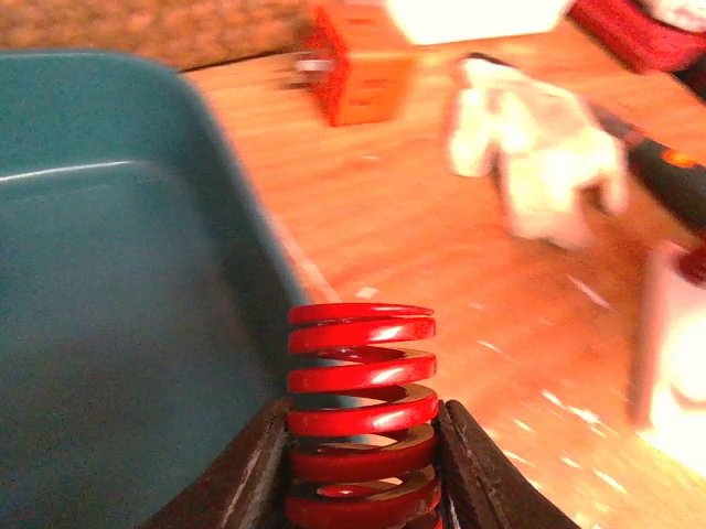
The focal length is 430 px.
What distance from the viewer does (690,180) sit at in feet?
1.139

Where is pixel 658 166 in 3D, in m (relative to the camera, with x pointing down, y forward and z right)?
(-0.088, 0.361, 0.253)

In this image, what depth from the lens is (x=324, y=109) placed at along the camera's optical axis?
12.30 inches

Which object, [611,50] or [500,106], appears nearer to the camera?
[500,106]

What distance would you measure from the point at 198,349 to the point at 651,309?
0.287 meters

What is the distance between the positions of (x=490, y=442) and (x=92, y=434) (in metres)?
0.169

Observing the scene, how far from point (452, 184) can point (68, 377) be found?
256mm

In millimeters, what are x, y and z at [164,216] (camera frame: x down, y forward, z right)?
(-29, 233, -106)

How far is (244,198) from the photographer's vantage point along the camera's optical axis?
0.583 feet

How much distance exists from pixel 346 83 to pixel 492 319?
17.7 centimetres

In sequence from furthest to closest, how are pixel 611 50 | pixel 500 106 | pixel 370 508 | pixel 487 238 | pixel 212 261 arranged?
1. pixel 611 50
2. pixel 500 106
3. pixel 487 238
4. pixel 212 261
5. pixel 370 508

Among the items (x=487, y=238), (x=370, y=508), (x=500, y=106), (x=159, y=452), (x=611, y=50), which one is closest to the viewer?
(x=370, y=508)

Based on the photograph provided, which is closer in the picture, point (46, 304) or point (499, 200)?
point (46, 304)

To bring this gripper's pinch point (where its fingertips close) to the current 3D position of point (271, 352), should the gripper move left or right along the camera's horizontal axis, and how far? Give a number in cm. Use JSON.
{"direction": "left", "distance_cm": 4.1}

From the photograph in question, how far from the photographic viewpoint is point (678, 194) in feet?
1.161

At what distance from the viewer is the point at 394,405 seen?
75mm

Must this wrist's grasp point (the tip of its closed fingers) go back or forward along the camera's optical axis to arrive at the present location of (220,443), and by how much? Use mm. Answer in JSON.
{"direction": "forward", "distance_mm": 86}

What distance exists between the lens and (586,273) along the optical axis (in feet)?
0.981

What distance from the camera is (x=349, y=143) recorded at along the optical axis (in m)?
0.308

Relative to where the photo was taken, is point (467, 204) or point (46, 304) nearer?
point (46, 304)

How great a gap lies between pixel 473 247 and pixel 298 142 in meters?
0.139

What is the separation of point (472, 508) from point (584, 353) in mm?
233

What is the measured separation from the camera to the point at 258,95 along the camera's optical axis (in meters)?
0.311

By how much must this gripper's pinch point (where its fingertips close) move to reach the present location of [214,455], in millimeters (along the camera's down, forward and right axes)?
(44, 83, -62)

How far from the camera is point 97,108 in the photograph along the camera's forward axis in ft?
0.695

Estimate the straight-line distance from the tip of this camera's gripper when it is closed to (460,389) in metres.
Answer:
0.145

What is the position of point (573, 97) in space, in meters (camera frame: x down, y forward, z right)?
(-0.141, 0.348, 0.174)
